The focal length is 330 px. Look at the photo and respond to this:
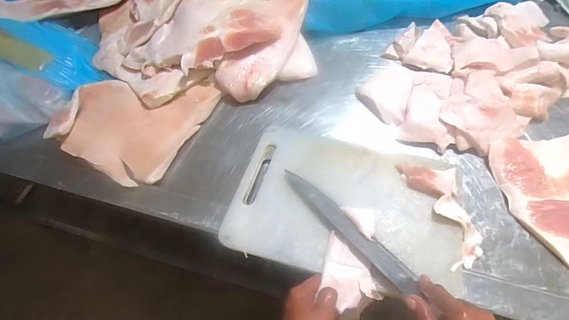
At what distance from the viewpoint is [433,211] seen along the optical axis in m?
0.492

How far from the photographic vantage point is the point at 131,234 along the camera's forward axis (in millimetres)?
1317

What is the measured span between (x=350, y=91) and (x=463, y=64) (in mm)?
213

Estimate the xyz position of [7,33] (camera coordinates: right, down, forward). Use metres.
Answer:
(-0.532, -0.243, 0.630)

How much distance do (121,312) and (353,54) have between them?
127.1cm

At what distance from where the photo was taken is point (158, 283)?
1.341 meters

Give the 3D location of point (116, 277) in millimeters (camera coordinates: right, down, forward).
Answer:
(-671, 467, 1304)

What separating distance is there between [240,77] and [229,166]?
18.1 centimetres

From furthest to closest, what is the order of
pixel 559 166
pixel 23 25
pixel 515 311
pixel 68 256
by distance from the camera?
pixel 68 256, pixel 23 25, pixel 559 166, pixel 515 311

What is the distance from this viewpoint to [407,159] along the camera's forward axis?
55.8 centimetres

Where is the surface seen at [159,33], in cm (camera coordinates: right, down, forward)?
(-26.3, -26.6, 68.8)

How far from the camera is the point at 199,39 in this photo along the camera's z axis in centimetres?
64.8

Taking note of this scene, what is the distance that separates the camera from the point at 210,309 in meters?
1.183

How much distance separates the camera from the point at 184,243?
137.8cm

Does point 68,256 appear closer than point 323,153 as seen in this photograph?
No

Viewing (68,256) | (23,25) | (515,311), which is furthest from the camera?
(68,256)

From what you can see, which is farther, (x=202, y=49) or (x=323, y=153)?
(x=202, y=49)

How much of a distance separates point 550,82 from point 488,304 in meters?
0.430

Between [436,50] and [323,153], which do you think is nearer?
[323,153]

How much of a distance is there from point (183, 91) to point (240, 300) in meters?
0.834

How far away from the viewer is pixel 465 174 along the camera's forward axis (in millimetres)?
549

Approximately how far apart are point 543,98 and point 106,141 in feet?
2.594

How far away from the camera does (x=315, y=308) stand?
1.321ft
